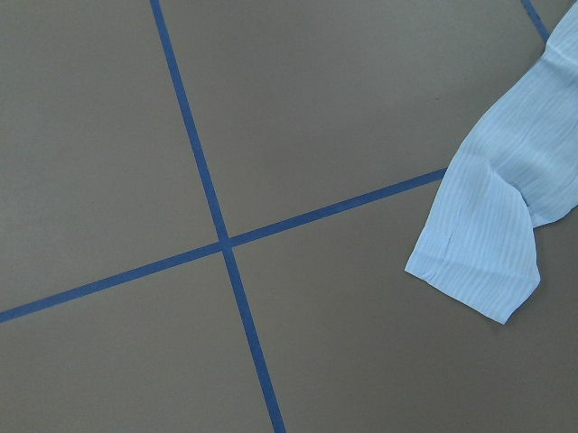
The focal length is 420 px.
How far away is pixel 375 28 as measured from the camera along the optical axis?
47.0 cm

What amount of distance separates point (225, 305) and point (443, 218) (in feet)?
0.751

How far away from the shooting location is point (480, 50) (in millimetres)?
460

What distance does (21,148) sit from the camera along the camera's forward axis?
1.463 ft

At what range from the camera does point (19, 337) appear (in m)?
0.398

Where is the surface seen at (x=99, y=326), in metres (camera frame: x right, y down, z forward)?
(-0.180, 0.102, 0.399)

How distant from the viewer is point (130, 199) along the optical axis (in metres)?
0.429

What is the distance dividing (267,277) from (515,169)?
264 mm

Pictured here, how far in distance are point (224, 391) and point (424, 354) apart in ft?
0.607

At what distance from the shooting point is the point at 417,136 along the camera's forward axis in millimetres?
437

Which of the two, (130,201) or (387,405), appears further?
(130,201)

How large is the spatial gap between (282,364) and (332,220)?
145 millimetres

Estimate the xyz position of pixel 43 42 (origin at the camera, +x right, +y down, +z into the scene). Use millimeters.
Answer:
(-281, -202, 478)

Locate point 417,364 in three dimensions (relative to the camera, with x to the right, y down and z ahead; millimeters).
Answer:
(117, 133, 383)

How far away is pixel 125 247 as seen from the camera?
16.40 inches

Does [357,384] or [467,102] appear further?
[467,102]

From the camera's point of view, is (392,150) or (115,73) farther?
(115,73)

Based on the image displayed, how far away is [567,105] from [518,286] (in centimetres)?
20.3

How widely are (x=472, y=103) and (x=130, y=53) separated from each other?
0.379 m

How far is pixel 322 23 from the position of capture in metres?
0.474

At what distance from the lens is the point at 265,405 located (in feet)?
1.239
